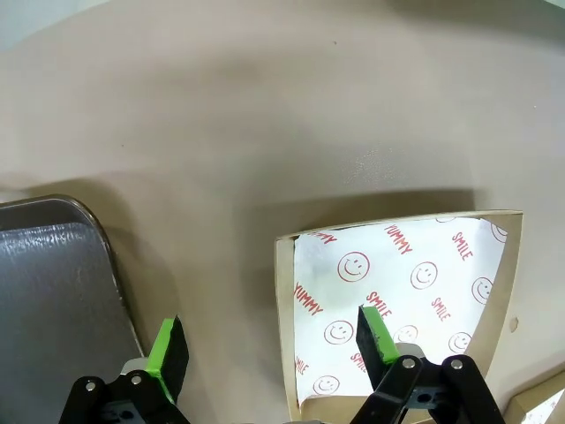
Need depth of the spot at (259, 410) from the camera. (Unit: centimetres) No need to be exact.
20 centimetres

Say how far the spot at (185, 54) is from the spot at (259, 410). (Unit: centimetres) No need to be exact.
23 centimetres

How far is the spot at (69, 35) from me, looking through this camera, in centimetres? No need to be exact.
14 centimetres

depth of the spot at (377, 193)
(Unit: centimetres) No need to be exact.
17 centimetres

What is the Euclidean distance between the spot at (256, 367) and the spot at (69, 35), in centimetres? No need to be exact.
24 centimetres

